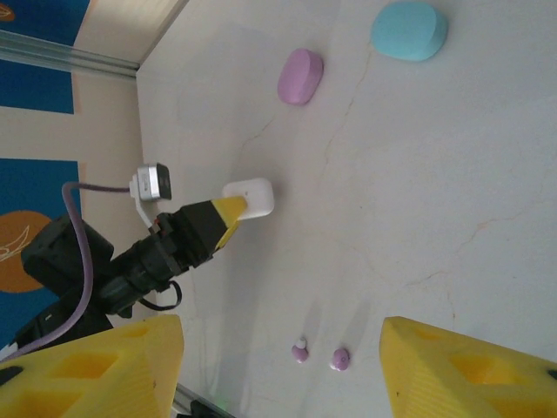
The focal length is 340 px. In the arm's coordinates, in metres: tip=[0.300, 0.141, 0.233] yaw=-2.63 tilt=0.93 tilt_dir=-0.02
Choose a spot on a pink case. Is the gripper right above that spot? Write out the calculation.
Pink case: at (302, 71)
Going straight down, the gripper lands at: (518, 249)
Error right in the image ≈ -0.189 m
Error up in the image ≈ 0.164 m
Image right, in the arm's axes = (cos(yaw), sin(yaw)) = (cos(-2.63), sin(-2.63)) = (-0.872, -0.490)
Image up, in the arm's axes = (-sin(yaw), cos(yaw)) = (0.490, -0.872)
Move = error right × image right + error up × image up = -0.189 × (-0.872, -0.490) + 0.164 × (0.490, -0.872) = (0.245, -0.050) m
Target = tip + move = (0.300, 0.141) + (0.245, -0.050) = (0.545, 0.091) m
Length of the move = √(0.245² + (-0.050)²) = 0.250 m
Lined up (within 0.02 m)? 0.250 ≥ 0.02, so no
